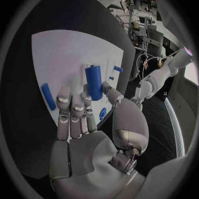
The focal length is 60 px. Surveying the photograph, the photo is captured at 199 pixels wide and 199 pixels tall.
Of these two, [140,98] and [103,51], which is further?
[140,98]

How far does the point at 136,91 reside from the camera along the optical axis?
28.6 centimetres

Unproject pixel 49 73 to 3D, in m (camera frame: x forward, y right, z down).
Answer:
(0.081, -0.102, -0.043)

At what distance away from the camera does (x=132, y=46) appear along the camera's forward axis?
0.35 m

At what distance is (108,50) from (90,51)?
0.09 meters

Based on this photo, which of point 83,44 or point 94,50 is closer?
point 83,44

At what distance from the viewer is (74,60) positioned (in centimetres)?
11.3

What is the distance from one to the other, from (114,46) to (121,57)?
0.10 metres

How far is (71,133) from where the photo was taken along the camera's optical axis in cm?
7.7

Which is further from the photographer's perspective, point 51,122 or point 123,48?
point 123,48

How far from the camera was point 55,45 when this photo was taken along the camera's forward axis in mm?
68

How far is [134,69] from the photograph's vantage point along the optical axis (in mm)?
1110

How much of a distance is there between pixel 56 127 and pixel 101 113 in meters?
0.24

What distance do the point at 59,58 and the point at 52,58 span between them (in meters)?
0.02

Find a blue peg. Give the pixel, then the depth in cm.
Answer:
(48, 96), 8.3 cm

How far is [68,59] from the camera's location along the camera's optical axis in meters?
0.10

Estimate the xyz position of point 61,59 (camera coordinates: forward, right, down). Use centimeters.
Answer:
(9.1, -7.9, -6.8)

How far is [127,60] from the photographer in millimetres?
381
